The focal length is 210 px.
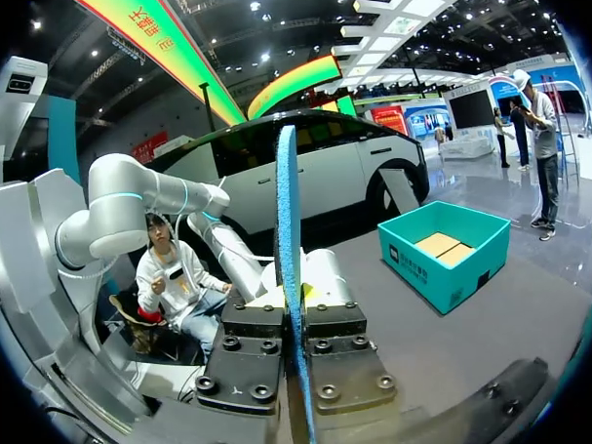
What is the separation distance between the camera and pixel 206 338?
1041 mm

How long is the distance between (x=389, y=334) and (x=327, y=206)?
2333 mm

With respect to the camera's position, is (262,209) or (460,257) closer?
(460,257)

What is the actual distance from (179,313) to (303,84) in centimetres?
631.3

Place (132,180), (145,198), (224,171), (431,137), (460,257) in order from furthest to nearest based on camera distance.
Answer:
(431,137) → (224,171) → (460,257) → (145,198) → (132,180)

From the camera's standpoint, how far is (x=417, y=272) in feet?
1.532

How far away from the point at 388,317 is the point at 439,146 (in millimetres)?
6850

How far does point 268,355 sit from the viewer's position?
0.222ft

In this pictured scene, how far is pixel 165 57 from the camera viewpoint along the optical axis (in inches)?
120.37

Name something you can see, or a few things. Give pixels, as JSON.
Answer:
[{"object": "insole", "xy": [288, 267]}]

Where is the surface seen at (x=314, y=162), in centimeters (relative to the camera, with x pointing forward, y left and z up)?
(252.6, -23.4, 74.9)

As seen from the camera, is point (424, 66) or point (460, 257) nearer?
point (460, 257)

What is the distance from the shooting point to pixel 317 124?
101.46 inches

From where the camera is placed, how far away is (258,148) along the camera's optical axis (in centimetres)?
261.1

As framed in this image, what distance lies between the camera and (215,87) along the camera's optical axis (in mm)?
4757

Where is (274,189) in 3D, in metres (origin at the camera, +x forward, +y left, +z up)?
(2.580, 0.271, 0.406)

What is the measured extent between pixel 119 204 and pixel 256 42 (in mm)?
6353

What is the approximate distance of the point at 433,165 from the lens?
15.535ft
